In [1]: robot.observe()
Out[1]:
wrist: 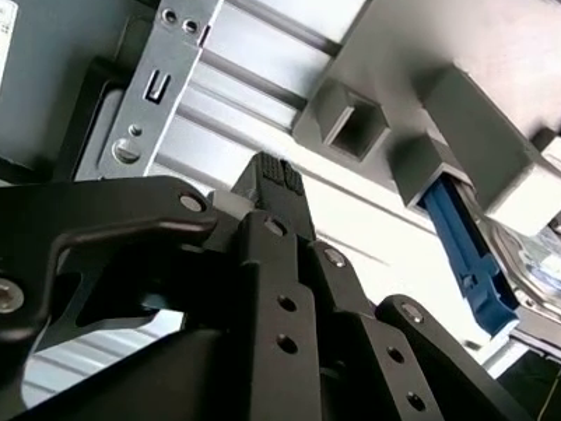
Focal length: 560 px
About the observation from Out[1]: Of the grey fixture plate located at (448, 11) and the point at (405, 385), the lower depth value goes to the point at (405, 385).
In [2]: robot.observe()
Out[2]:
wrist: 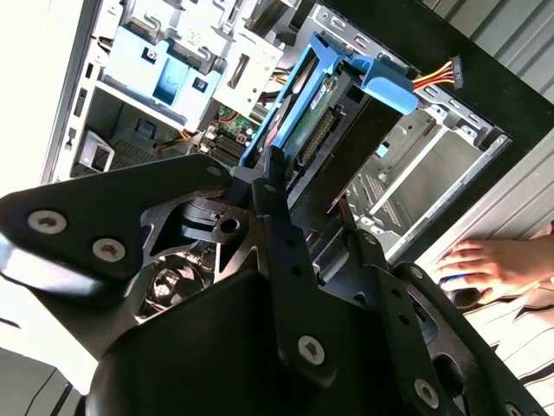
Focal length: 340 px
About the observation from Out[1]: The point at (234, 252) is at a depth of 113 mm.
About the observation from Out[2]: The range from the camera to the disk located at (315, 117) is 145 mm.
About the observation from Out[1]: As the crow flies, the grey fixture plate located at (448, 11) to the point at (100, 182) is 288 mm.
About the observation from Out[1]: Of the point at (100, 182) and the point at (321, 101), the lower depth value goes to the point at (100, 182).
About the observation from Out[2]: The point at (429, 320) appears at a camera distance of 105 mm.
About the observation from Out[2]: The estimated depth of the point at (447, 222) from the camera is 324 mm.
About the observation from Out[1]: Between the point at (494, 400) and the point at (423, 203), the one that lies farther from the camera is the point at (423, 203).
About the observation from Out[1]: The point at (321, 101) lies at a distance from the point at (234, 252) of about 263 mm.
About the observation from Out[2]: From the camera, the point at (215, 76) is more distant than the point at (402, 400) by 201 mm.
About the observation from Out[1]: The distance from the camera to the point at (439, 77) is 355 mm.
